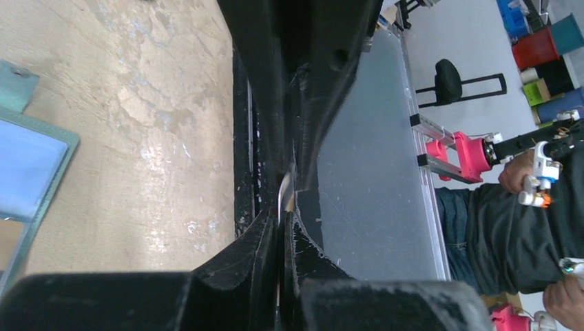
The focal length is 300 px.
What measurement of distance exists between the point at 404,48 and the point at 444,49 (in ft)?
6.208

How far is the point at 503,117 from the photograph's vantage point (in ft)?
7.177

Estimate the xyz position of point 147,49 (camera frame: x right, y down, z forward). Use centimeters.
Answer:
(-16.3, -12.7, 32.2)

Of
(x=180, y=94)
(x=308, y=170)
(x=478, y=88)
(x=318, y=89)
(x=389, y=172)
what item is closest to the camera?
(x=318, y=89)

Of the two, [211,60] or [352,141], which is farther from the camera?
[352,141]

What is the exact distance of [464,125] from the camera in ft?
7.599

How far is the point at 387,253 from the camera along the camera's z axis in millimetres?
561

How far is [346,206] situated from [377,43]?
49.8cm

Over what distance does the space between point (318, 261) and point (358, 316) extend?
0.175ft

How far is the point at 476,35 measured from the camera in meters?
2.350

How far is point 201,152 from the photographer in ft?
1.118

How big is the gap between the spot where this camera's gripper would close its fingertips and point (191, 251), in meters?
0.195

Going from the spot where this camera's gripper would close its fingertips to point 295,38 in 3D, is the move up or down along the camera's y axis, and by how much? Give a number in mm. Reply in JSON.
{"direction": "up", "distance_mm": 78}

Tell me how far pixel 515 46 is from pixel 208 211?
2.780m

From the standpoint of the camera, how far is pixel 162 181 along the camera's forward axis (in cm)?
30.1

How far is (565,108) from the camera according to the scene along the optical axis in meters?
2.103

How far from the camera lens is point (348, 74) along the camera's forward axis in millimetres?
126

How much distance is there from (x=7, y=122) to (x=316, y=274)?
0.271 metres

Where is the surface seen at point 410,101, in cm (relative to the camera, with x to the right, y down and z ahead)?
(32.7, -18.7, 84.3)

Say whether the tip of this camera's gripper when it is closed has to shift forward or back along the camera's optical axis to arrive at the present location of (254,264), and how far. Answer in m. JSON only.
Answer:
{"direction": "back", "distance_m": 0.066}

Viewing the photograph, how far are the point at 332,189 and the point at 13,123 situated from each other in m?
0.387

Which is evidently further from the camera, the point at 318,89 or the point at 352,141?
the point at 352,141

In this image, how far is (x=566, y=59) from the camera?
2.116 metres

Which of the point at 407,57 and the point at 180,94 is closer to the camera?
the point at 180,94

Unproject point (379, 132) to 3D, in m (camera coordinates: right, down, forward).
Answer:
(0.184, -0.075, 0.658)

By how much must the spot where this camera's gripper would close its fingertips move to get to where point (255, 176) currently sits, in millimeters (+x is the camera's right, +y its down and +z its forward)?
(-45, -11, 237)

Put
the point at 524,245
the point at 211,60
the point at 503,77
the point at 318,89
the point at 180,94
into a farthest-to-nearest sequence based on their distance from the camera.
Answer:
the point at 503,77
the point at 524,245
the point at 211,60
the point at 180,94
the point at 318,89
